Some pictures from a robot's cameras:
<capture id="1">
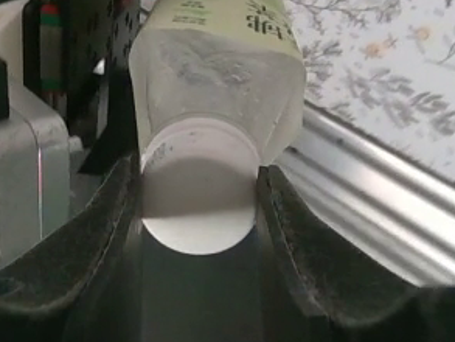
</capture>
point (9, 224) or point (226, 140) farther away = point (9, 224)
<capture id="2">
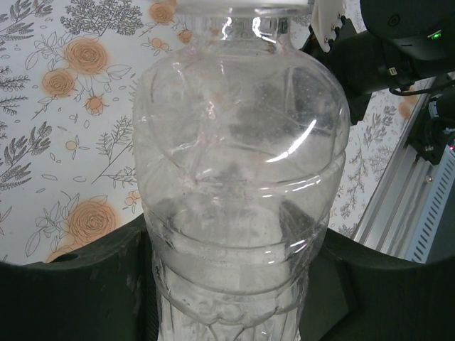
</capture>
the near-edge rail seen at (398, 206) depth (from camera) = 41.7 cm
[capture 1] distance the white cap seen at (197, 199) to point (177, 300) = 56.8 cm
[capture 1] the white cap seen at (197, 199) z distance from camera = 14.3 cm
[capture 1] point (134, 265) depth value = 10.5 cm
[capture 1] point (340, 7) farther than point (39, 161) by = 31.3 cm
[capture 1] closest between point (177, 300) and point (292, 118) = point (292, 118)
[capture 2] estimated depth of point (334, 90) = 26.2 cm
